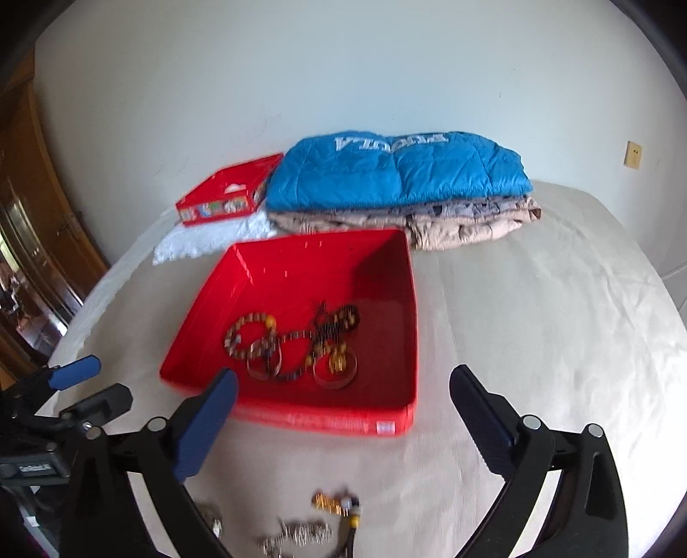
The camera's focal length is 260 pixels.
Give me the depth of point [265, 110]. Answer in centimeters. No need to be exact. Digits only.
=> 56
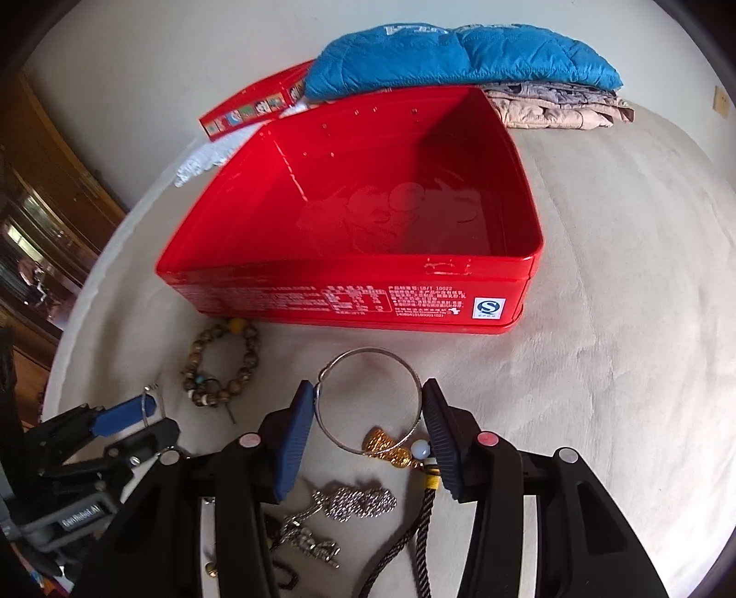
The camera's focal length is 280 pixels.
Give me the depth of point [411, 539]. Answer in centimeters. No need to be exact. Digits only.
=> 11
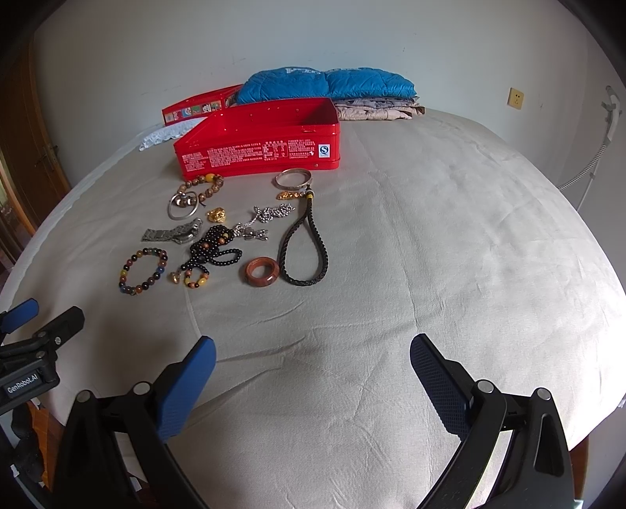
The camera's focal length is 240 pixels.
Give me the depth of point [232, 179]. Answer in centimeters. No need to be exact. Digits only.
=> 33
